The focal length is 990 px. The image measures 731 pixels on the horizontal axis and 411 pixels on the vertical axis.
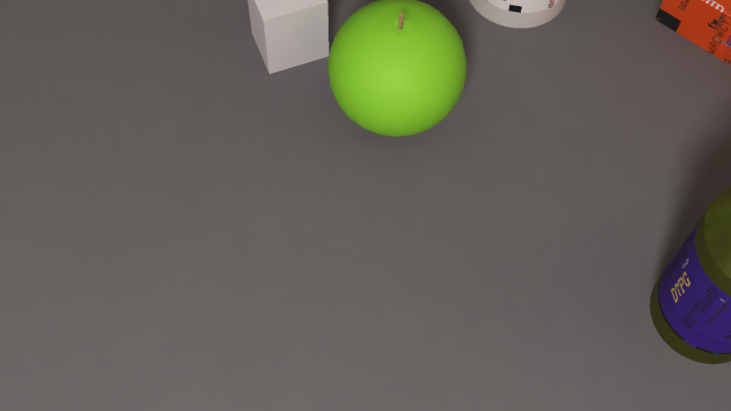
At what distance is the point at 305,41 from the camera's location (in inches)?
22.79

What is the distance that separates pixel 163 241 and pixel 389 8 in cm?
17.5

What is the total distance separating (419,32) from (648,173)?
0.158 m

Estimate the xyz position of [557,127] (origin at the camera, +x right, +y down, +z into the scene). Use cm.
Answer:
(11.3, -4.6, 57.9)

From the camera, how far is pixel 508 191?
558 millimetres

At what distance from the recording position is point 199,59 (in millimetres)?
596

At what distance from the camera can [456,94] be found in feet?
1.766

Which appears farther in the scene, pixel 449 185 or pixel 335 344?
pixel 449 185

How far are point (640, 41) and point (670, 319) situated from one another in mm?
194

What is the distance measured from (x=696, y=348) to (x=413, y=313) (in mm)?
145

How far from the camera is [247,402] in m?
0.497

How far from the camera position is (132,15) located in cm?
61.1

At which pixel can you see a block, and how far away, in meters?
[288, 17], 0.554 meters

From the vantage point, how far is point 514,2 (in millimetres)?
593

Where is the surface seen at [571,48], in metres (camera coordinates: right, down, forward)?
(0.126, -0.096, 0.606)

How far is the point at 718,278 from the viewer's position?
444 millimetres
